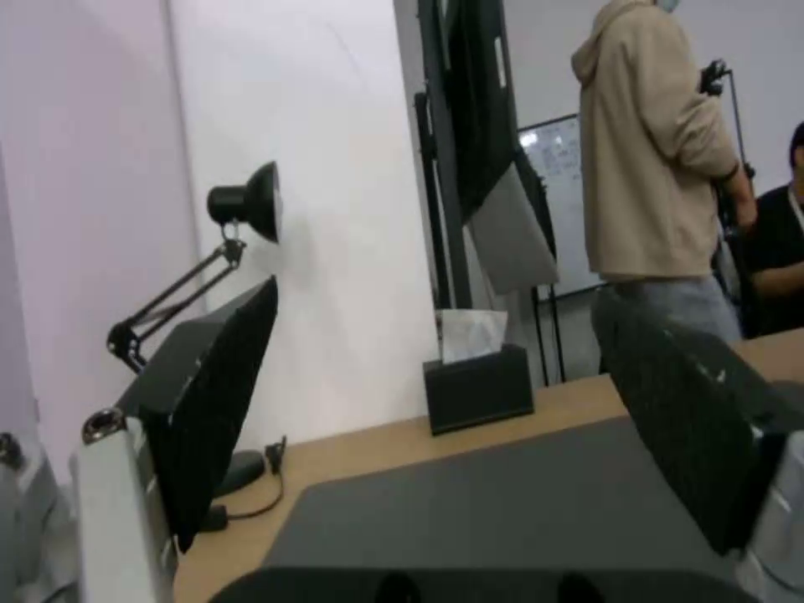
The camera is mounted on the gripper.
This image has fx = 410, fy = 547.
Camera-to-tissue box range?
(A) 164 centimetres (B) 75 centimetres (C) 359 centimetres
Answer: B
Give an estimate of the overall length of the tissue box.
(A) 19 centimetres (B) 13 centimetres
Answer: A
